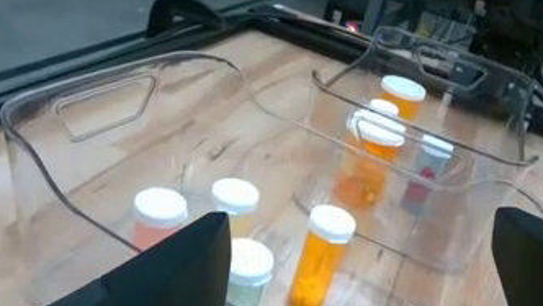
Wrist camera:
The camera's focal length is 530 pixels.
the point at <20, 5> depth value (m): 2.91
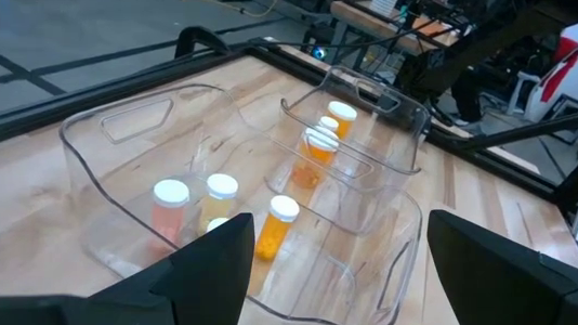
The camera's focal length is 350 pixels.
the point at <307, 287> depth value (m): 0.33
